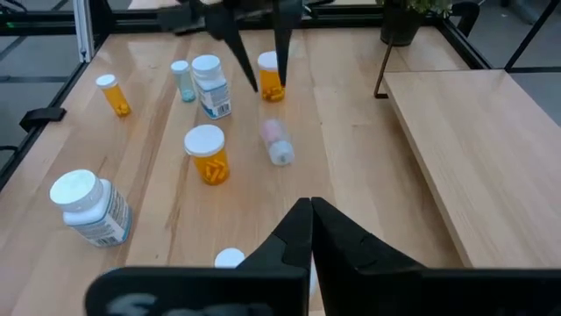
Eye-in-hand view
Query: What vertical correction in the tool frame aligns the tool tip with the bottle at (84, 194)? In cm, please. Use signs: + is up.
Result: -6.5
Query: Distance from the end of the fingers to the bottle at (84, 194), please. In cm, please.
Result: 24.3
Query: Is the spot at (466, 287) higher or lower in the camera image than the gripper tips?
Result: lower
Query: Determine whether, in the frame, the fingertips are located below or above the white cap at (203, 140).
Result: below
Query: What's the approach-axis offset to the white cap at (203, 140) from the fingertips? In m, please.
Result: 0.211
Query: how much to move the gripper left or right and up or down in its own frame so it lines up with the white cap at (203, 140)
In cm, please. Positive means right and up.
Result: -9.9, -3.8
